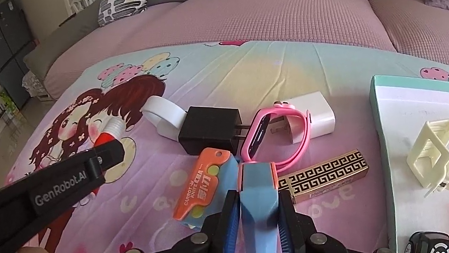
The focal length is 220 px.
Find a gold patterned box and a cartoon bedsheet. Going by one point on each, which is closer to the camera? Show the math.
Gold patterned box: at (340, 171), depth ≈ 15.9 cm
Cartoon bedsheet: at (242, 75), depth ≈ 27.7 cm
Compare the depths: 15.9 < 27.7
Answer: gold patterned box
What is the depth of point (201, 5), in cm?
57.0
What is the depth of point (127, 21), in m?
0.763
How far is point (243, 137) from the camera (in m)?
0.201
